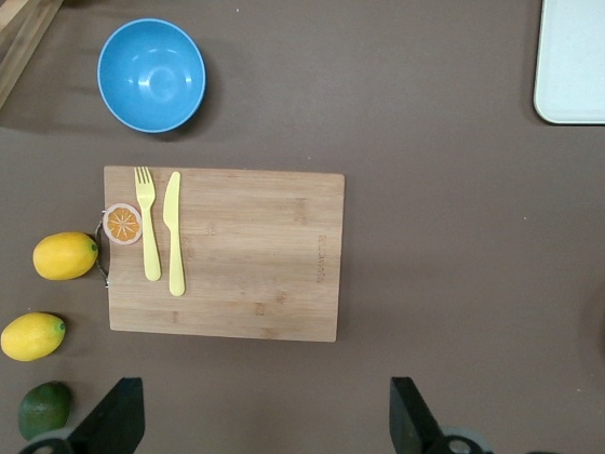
For this image, determine the depth of the spot at (386,200). Answer in centimetres. Roughly is fine.
Answer:
roughly 58 cm
Tell me how far into the scene the spot at (460,376) sits, measured from the camera. Answer in centimetres. Roughly is fine.
Answer:
roughly 61 cm
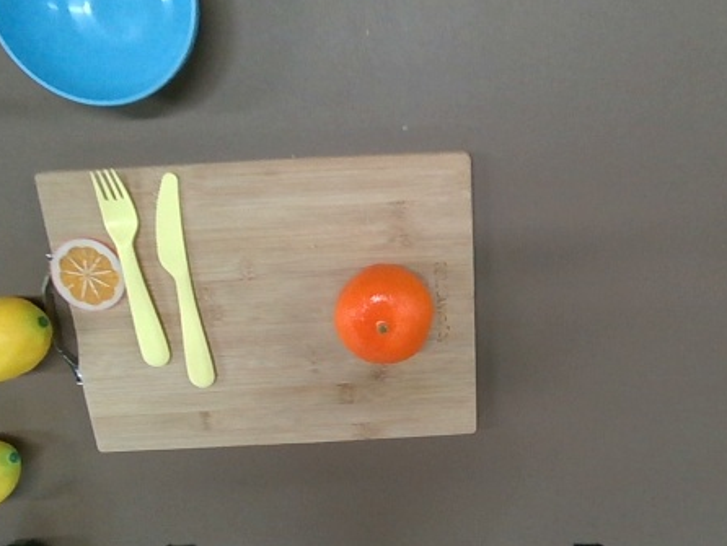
For this image, determine the depth of the spot at (424,364). Answer in centimetres. Roughly is fine.
Answer:
roughly 52 cm
Tell me how far into the scene the spot at (74,452) sits, measured from the camera. Answer in centimetres. Roughly is fine.
Answer:
roughly 58 cm
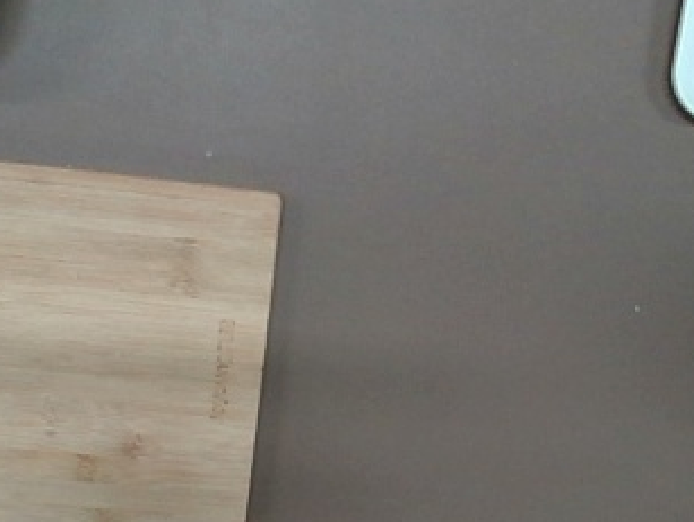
For this image, determine the depth of the spot at (428,41). Answer in centimetres. Roughly is fine.
Answer:
roughly 57 cm
Tell me how far into the scene the spot at (335,459) sits, measured from the camera. Answer in centimetres. Roughly is fine.
Answer:
roughly 60 cm
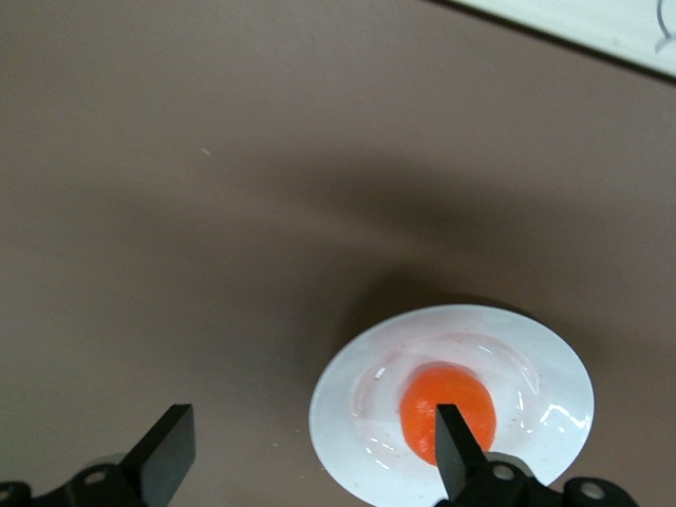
For this image, determine the depth of the spot at (190,369). Answer in centimetres. Roughly is fine.
Answer:
roughly 35 cm
Tell me how far into the scene the spot at (642,294) sits, measured from the camera. Answer in centimetres. Roughly is fine.
Answer:
roughly 31 cm
